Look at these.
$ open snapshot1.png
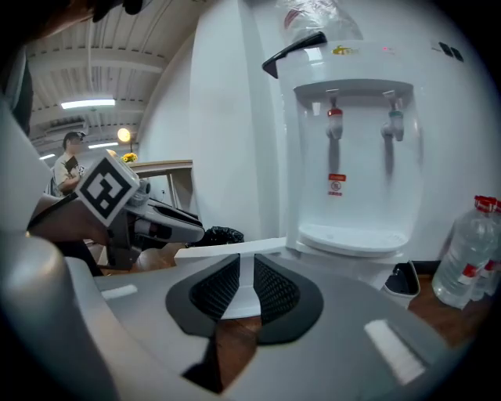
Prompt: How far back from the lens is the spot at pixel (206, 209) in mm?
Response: 768 millimeters

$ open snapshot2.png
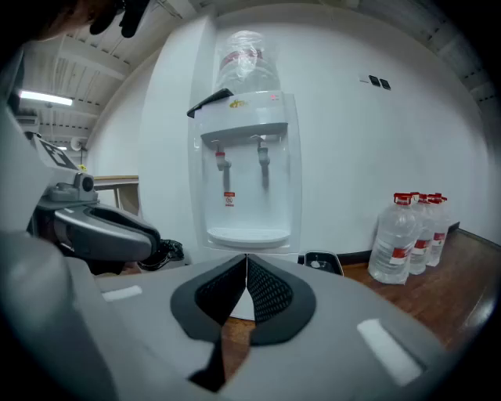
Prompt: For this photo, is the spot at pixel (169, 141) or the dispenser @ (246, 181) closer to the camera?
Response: The dispenser @ (246, 181)

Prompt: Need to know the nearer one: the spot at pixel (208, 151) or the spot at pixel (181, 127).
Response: The spot at pixel (208, 151)

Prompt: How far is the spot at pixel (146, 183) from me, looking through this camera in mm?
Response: 641 millimeters

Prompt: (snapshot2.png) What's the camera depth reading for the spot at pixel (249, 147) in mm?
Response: 314 millimeters

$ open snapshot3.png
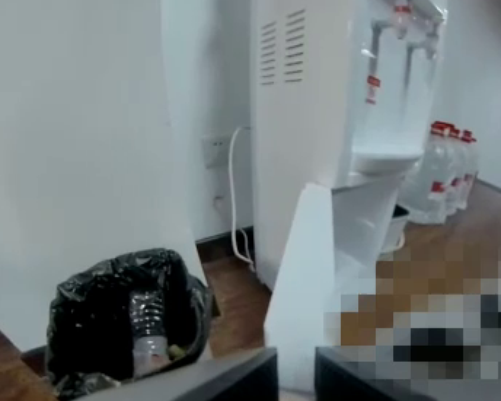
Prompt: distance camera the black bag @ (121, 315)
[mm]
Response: 323 millimeters

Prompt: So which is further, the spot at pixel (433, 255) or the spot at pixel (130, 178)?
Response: The spot at pixel (433, 255)

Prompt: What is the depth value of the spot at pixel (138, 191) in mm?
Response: 369 millimeters

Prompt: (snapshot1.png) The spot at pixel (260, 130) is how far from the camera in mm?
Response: 482 millimeters

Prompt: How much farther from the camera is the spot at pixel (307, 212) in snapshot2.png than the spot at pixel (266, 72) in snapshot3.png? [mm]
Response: 231 millimeters

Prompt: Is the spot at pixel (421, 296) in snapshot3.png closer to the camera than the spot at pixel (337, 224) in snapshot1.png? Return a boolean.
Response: False

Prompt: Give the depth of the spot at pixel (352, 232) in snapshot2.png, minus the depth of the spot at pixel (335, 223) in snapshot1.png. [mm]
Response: 377 millimeters

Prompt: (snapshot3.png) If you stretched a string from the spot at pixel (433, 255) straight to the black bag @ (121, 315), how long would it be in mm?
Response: 1038 millimeters

